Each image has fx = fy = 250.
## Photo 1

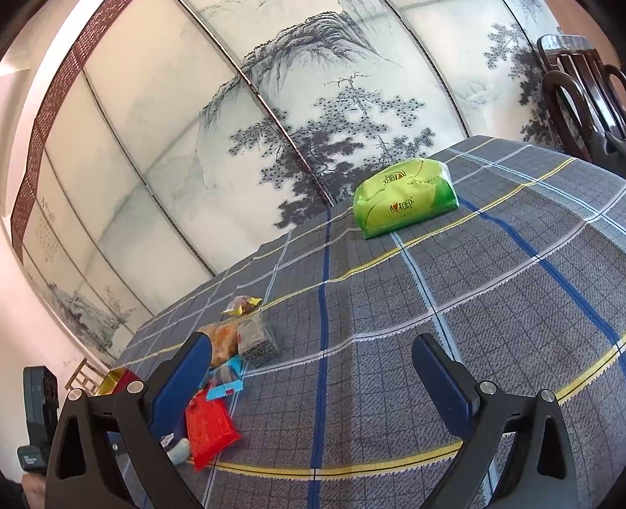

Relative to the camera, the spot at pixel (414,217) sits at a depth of 28.7 centimetres.
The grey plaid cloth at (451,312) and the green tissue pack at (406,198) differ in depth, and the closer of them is the grey plaid cloth.
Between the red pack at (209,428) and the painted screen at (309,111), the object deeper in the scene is the painted screen.
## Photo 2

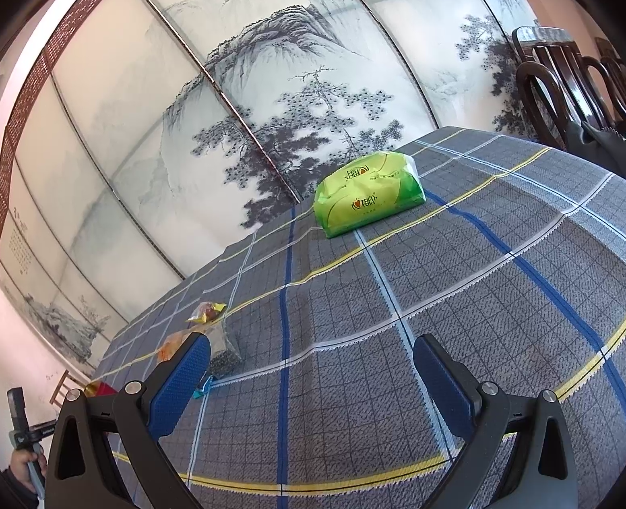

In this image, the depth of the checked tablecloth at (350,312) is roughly 20.2 centimetres.
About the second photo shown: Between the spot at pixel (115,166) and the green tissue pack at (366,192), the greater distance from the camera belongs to the spot at pixel (115,166).
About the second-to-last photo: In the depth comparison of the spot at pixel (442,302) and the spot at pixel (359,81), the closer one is the spot at pixel (442,302).
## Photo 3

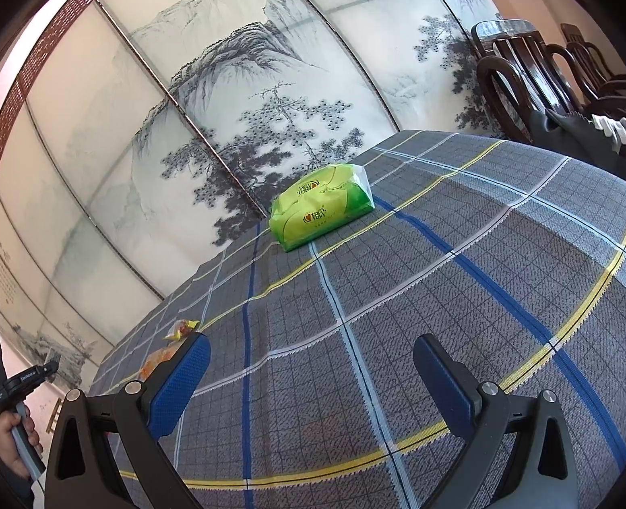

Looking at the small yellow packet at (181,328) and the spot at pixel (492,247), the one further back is the small yellow packet at (181,328).
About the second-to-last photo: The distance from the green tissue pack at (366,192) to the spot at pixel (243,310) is 21.2 centimetres.
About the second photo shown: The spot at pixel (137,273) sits 78.7 centimetres from the camera.
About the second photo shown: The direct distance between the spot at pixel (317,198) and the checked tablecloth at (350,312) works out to 16.3 centimetres.
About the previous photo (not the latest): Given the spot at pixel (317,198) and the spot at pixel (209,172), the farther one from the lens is the spot at pixel (209,172).
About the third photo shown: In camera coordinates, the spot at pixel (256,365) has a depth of 20.5 centimetres.
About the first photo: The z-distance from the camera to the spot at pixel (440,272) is 20.4 centimetres.
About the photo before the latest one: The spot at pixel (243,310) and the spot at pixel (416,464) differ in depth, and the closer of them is the spot at pixel (416,464).
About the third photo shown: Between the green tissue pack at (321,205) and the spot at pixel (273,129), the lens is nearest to the green tissue pack at (321,205).
